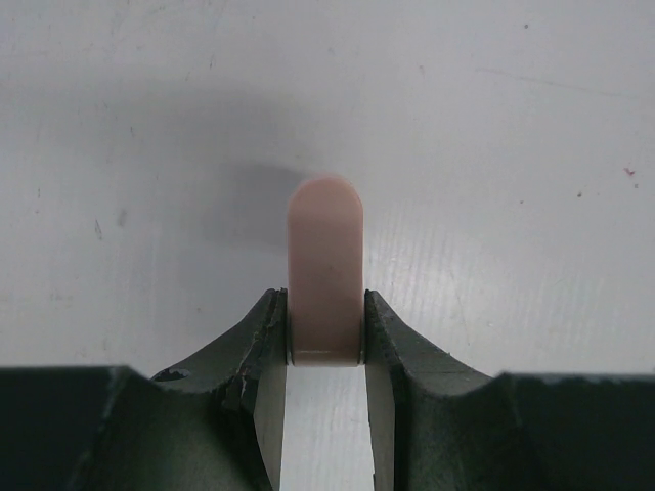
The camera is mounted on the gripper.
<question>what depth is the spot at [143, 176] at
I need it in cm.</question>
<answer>17.2</answer>
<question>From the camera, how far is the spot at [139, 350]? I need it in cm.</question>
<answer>17.7</answer>
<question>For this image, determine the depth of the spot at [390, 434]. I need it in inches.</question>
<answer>2.4</answer>
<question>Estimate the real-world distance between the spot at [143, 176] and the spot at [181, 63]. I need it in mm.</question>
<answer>51</answer>
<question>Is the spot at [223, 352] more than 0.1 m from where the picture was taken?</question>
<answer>no</answer>
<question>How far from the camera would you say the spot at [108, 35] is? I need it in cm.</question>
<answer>16.7</answer>
